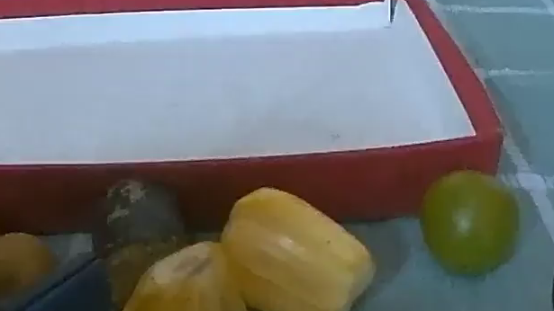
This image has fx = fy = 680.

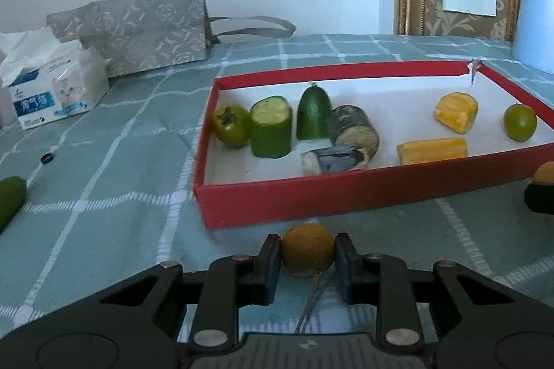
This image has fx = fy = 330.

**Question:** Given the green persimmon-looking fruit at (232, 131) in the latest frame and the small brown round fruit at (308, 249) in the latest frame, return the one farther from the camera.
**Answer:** The green persimmon-looking fruit is the more distant one.

